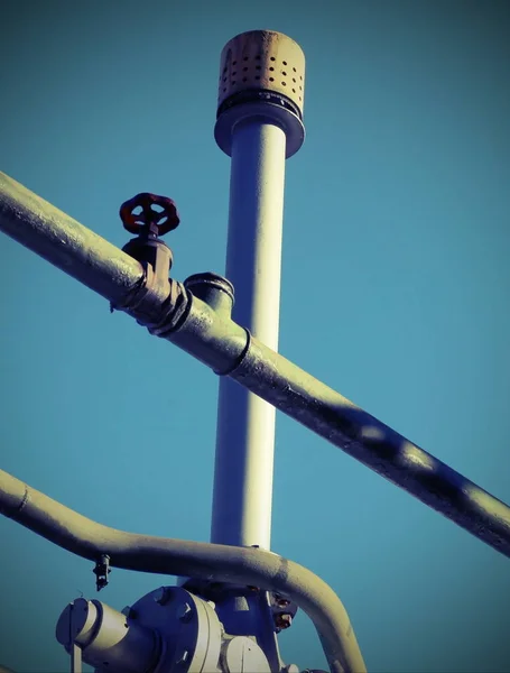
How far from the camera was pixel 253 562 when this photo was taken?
7.40m

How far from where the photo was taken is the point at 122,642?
6.88m

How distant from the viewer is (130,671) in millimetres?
6961

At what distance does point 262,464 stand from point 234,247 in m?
2.10

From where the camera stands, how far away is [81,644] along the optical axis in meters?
6.68

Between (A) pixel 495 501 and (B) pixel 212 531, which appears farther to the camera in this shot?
(B) pixel 212 531

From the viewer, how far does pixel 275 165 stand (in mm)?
11094

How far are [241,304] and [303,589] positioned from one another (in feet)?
10.5

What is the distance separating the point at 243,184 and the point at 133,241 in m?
4.65

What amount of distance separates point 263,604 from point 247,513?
4.32 feet

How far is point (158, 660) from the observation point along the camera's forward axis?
700cm

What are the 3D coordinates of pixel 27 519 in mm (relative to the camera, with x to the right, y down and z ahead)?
(-1325, 1067, 6855)

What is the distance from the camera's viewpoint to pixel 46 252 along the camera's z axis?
586 centimetres

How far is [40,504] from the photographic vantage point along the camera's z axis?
6.88 m

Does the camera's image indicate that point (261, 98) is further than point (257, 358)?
Yes

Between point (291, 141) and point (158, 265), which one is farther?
point (291, 141)

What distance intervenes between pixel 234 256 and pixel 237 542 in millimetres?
2697

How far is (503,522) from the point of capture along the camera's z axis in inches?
292

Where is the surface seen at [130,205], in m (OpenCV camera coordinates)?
(-0.67, -0.71, 6.39)

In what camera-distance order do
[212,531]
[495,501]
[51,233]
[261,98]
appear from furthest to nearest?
[261,98] → [212,531] → [495,501] → [51,233]

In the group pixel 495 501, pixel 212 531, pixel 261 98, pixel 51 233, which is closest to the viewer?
pixel 51 233

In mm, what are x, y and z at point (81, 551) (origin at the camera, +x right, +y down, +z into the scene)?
(-1027, 1268, 6957)

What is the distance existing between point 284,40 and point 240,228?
198 cm
